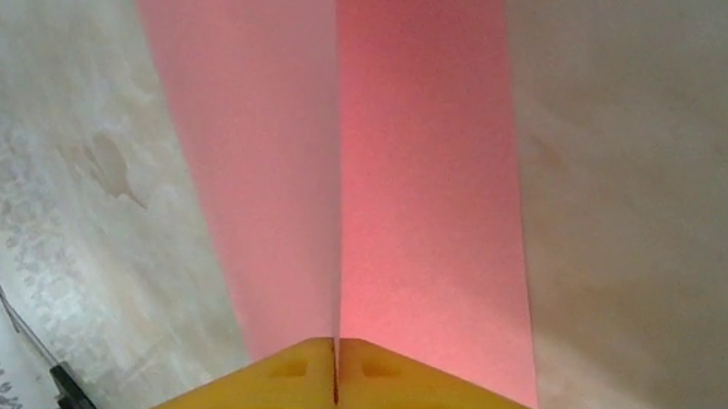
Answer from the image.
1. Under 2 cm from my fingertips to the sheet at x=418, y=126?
no
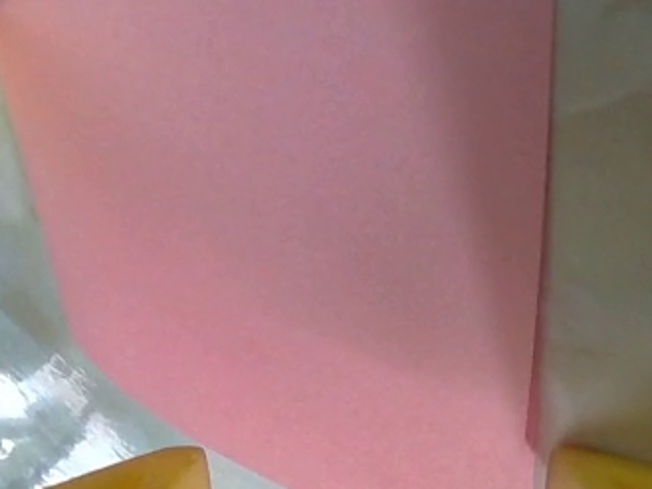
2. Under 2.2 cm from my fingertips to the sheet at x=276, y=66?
no
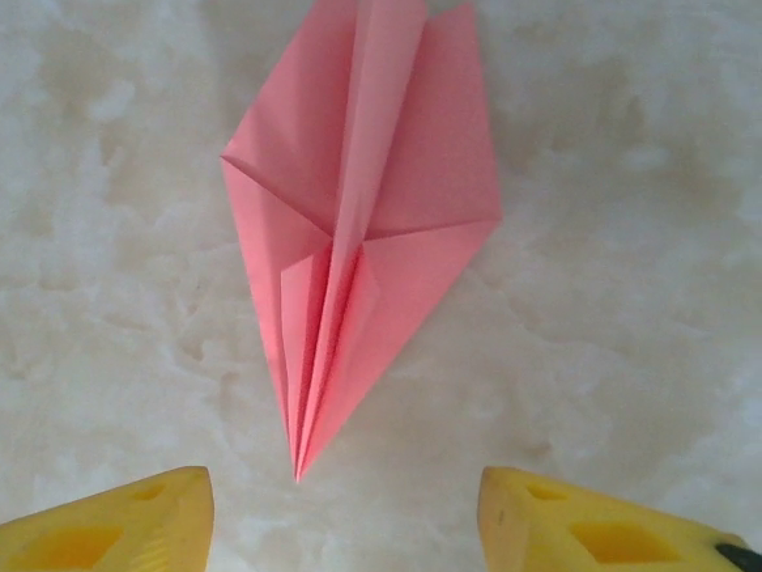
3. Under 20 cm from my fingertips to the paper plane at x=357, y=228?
yes
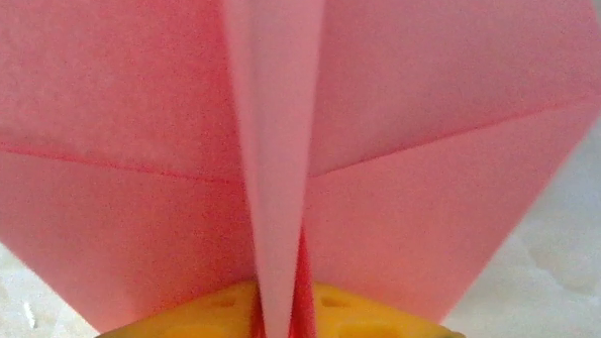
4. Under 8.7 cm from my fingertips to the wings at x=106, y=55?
yes
